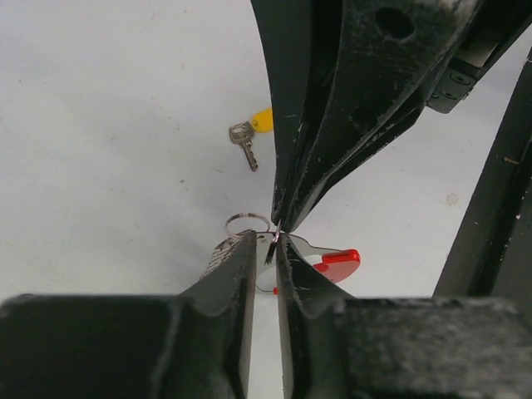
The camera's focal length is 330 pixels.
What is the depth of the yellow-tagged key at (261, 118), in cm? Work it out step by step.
Physical size ≈ 2.1 cm
Edge pixels: (261, 111), (263, 132)
Size in the image = sqrt((263 - 261)^2 + (132 - 111)^2) = 21 px
Depth = focal length * physical size / size in the image = 330 * 2.1 / 21 = 33.0 cm
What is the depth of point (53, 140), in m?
0.322
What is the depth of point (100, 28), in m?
0.364
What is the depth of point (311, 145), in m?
0.113
